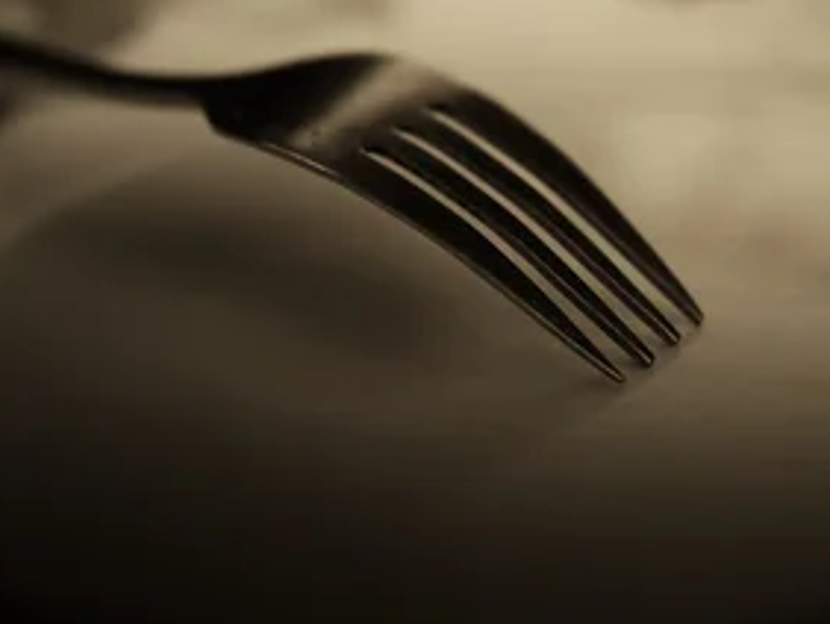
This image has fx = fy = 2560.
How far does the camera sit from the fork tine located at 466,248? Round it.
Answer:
The depth is 22 centimeters.
